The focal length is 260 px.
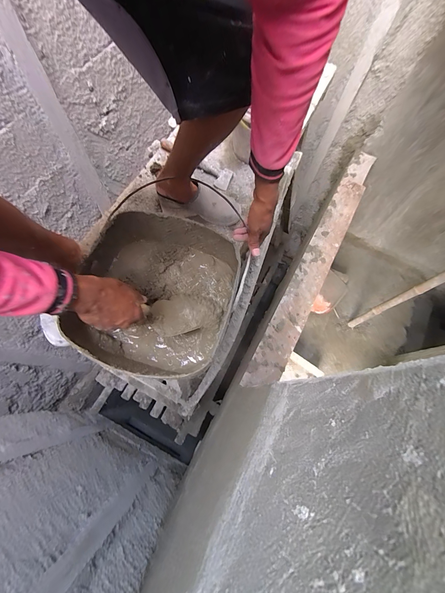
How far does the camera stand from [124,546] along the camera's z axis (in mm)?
928

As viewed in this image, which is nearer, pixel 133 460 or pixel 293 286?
pixel 293 286

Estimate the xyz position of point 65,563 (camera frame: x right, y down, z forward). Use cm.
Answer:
(-45.5, 77.4, 74.2)

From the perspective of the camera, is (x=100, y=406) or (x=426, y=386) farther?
(x=100, y=406)

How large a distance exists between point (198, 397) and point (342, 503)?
1.108m

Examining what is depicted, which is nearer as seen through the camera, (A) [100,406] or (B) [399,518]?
(B) [399,518]

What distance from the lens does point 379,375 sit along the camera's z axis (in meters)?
0.194

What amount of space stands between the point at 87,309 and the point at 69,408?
1943 mm

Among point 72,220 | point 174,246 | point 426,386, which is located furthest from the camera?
point 72,220

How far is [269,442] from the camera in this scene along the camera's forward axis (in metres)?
0.365

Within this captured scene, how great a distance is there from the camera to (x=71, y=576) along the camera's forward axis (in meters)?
0.711

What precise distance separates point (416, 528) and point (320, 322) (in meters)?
2.235

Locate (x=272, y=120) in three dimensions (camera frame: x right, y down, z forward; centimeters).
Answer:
(7.2, -25.2, 36.7)

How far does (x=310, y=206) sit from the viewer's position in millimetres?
2253

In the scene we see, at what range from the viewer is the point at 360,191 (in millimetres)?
1561

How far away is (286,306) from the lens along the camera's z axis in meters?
1.362

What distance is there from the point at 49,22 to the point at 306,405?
123.5 centimetres

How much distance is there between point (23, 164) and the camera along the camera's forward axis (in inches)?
35.59

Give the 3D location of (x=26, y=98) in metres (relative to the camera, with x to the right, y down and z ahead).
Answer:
(-0.622, -0.629, 0.811)

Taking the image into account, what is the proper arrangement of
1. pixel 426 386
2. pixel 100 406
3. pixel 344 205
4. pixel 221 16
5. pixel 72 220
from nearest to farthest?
pixel 426 386, pixel 221 16, pixel 72 220, pixel 344 205, pixel 100 406

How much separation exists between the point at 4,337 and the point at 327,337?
214.5cm

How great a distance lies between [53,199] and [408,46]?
170.4 cm

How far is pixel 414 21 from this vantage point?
43.04 inches
